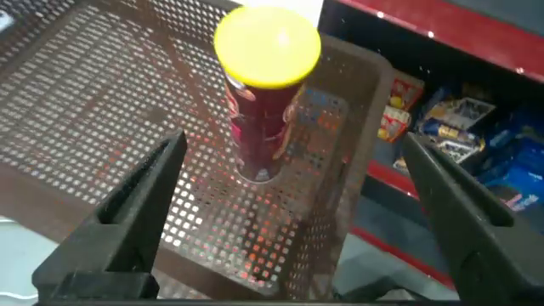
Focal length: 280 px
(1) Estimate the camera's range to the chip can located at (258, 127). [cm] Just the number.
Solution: 25.4
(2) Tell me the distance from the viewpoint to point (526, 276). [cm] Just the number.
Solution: 6.7
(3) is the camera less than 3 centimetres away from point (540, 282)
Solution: No.
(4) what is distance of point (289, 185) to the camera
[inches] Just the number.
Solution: 15.1
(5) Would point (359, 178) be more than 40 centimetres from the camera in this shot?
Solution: No.
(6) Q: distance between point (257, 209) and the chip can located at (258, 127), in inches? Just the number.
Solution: 6.0
